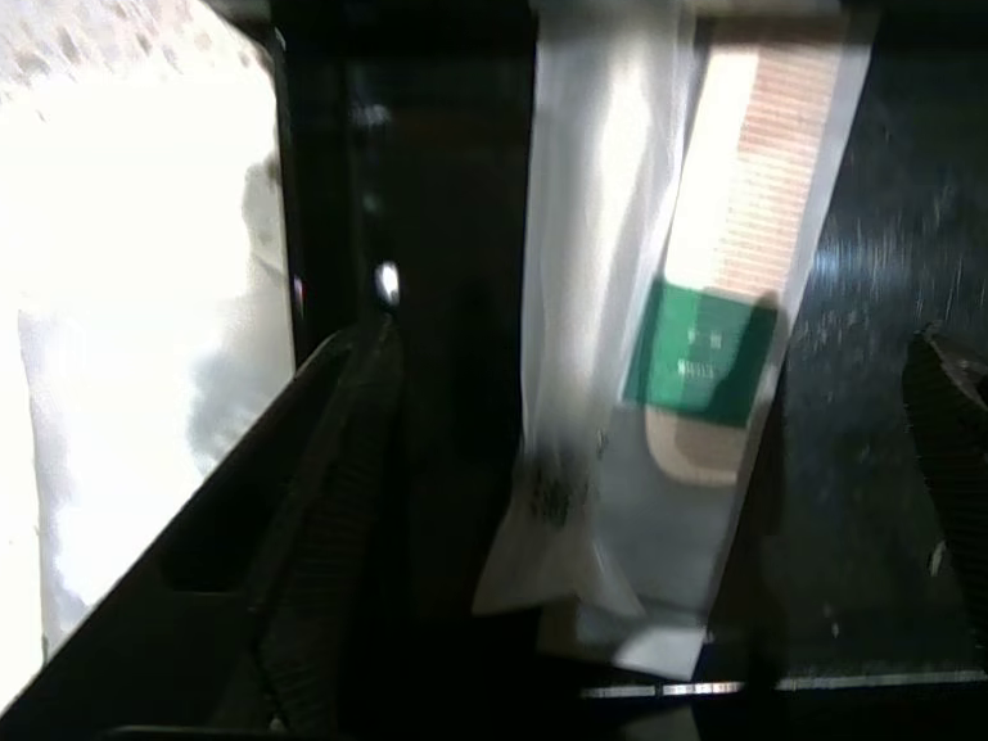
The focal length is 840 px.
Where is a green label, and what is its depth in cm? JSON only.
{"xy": [707, 331], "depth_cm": 18.8}
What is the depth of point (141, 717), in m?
0.06
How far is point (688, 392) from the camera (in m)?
0.19
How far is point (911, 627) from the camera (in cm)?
20.3
